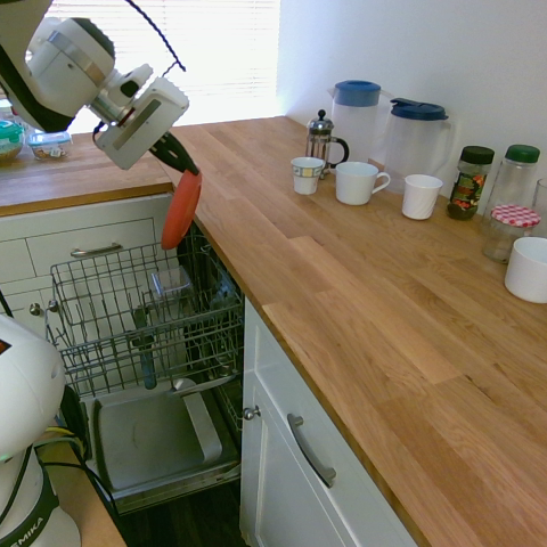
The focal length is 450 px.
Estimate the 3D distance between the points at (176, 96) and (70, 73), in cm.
18.2
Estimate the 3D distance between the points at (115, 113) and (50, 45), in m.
0.151
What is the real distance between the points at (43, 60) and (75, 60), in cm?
4.6
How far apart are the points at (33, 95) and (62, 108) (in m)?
0.061
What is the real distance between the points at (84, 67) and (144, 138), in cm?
18.5
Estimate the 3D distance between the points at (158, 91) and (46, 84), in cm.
18.5
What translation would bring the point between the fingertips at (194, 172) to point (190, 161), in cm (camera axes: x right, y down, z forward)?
-0.6, -2.0, -1.1
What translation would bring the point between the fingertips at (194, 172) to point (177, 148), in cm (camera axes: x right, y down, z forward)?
-3.0, -3.7, -3.7
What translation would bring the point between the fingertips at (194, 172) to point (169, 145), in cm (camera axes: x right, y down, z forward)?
-4.4, -4.1, -4.5
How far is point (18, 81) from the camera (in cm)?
57.7
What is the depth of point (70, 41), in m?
0.653
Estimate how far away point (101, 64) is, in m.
0.682
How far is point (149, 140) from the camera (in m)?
0.837
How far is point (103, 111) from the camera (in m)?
0.782
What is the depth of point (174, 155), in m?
0.857
